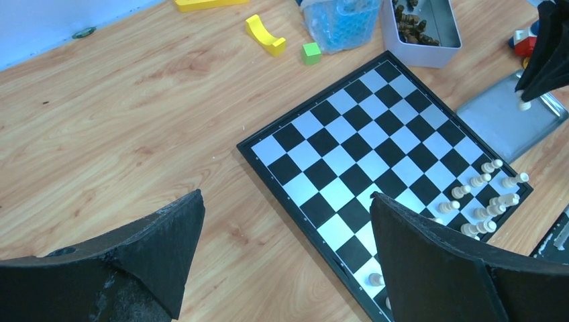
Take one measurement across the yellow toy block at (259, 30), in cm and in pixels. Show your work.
Actual size ≈ 8.2 cm
Endpoints: (246, 19), (282, 50)
Apparent size = sqrt((282 - 246)^2 + (50 - 19)^2) = 48 px
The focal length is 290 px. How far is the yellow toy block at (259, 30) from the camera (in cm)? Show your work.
Distance = focal length * actual size / apparent size = 290 * 8.2 / 48 = 49.5 cm
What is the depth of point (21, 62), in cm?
44.4
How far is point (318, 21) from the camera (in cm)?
48.9
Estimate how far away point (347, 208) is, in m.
0.390
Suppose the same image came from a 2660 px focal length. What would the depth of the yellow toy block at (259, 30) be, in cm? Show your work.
Distance = focal length * actual size / apparent size = 2660 * 8.2 / 48 = 454.4 cm
